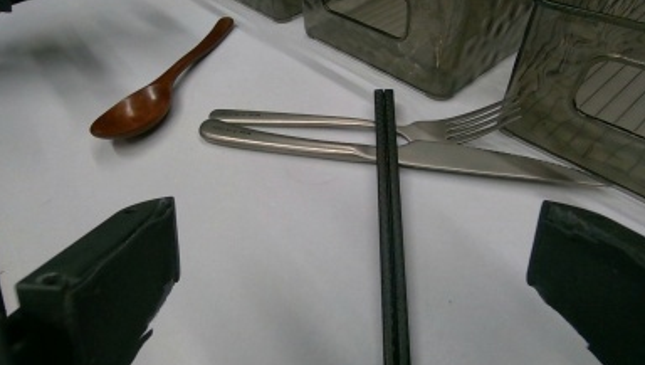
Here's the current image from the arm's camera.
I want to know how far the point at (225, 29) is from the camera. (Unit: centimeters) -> 33 cm
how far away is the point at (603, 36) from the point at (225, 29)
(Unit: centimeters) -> 29 cm
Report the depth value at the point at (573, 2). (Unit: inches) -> 8 in
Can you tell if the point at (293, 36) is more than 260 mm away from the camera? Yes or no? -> Yes
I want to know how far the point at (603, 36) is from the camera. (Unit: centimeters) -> 15 cm
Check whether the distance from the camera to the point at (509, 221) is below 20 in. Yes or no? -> Yes
